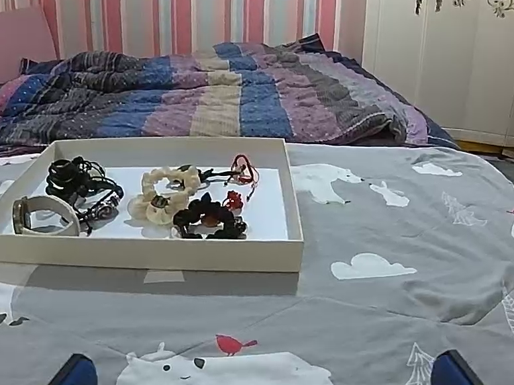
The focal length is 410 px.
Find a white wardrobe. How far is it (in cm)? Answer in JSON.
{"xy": [460, 40], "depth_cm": 224.8}
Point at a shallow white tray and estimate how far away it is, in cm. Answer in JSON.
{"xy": [122, 243], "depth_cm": 34.0}
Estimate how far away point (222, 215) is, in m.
0.407
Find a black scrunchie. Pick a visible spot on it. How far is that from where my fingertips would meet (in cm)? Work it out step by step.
Where the fingertips would meet: pixel (265, 347), depth ≈ 12.9 cm
Black scrunchie: pixel (203, 208), depth ≈ 40.9 cm
Ahead = object depth − fingertip depth = 40.9 − 12.9 = 28.0 cm
Right of the fingertips ≈ -6.0 cm
Down from the fingertips ≈ -6.4 cm
Total distance = √(ahead² + right² + down²) = √(28.0² + (-6.0)² + (-6.4)²) = 29.3 cm
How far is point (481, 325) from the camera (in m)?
0.310
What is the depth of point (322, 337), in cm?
30.1
